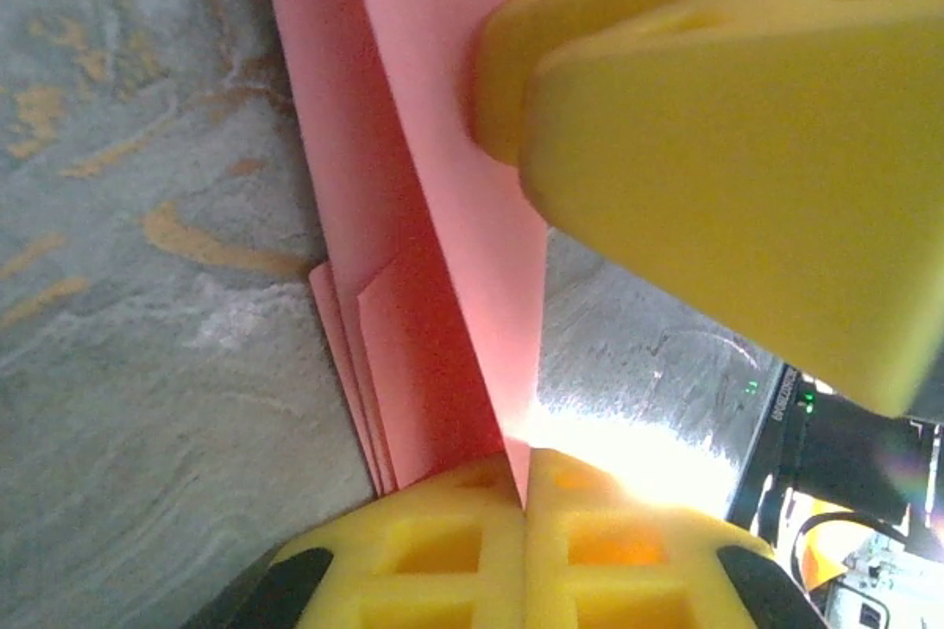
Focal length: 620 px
(1) Lateral shift needed to align the end effector with the paper at (425, 110)?
Solution: 1.0 cm left
(2) In the tool frame, what's the up-or-down component of the offset to the paper at (425, 110) from the tool axis?
Solution: 5.7 cm up
